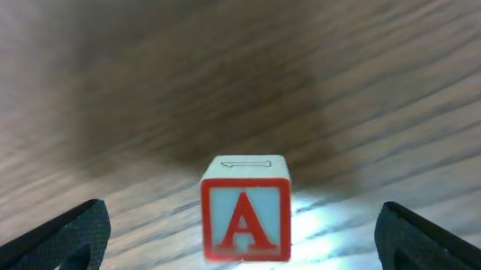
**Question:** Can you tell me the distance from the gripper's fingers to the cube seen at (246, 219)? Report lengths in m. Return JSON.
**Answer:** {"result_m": 0.004}

